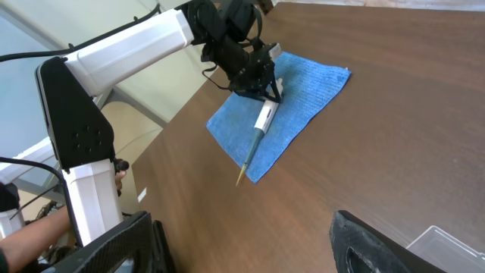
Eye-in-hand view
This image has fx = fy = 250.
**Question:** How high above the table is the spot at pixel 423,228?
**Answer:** 0 millimetres.

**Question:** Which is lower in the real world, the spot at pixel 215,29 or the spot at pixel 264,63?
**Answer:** The spot at pixel 264,63.

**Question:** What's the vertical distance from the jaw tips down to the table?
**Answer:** 318 millimetres.

